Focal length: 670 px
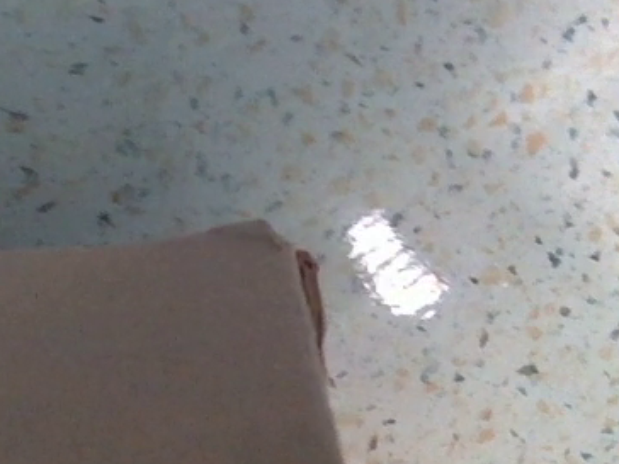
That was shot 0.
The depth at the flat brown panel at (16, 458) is five centimetres.
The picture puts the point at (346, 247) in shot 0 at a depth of twelve centimetres.
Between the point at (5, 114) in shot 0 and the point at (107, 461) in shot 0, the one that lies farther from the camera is the point at (5, 114) in shot 0.
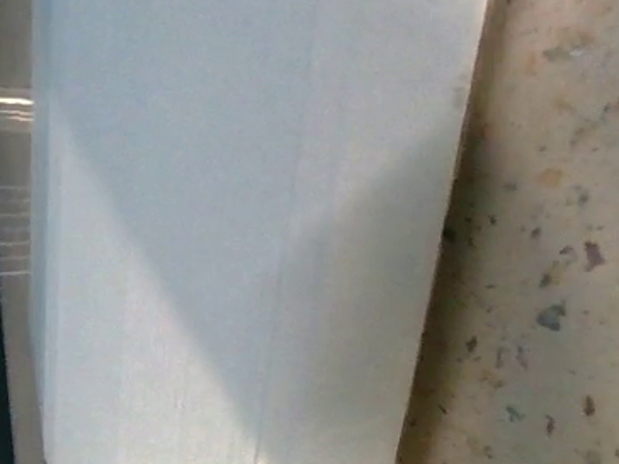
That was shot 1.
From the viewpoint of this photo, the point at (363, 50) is eleven centimetres away.
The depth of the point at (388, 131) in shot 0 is eleven centimetres.
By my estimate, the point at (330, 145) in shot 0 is eleven centimetres from the camera.
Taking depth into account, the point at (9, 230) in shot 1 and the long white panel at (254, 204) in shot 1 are fifty-three centimetres apart.
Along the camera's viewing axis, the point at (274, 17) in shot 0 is ten centimetres out.
